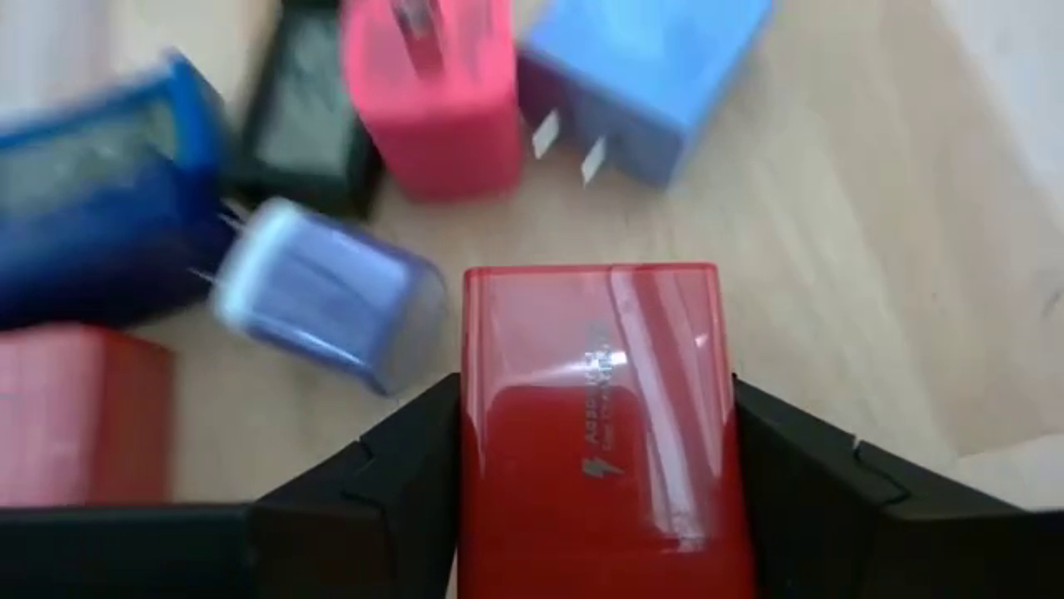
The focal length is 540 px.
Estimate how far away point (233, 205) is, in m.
0.13
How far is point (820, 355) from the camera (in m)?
0.12
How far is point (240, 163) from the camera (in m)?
0.13
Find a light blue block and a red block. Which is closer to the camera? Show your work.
Light blue block: at (629, 64), depth: about 12.0 cm
Red block: at (604, 516), depth: about 8.0 cm
Compare the depths: 8.0 < 12.0
Answer: red block
